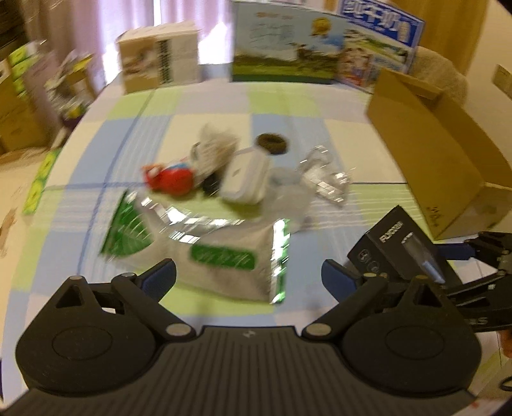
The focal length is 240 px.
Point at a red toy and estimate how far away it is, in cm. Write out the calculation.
Pixel: (175, 181)
Edges: (167, 167), (168, 193)
Size in pixels = √((168 - 167)² + (193 - 167)²) = 26 px
True size ≈ 3.2 cm
Distance from the camera = focal length × true size / size in pixels = 240 × 3.2 / 26 = 29.5 cm
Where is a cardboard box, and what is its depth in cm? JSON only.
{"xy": [159, 55], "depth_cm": 41.1}
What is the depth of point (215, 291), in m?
0.22
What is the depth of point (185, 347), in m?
0.05
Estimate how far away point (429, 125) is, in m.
0.28
